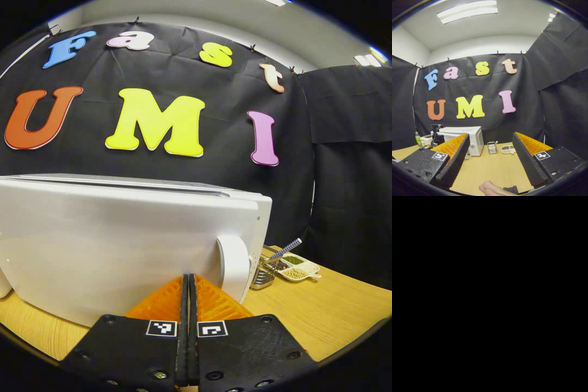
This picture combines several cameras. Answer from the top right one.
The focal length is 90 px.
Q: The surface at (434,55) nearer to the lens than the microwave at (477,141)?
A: No
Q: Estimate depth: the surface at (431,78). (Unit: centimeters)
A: The camera is 108.9cm from the surface at (431,78).
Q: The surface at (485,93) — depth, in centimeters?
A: Maybe 108.4cm.
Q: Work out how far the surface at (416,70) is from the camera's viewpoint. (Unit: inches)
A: Approximately 40.3in.
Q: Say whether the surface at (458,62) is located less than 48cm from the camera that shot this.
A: No
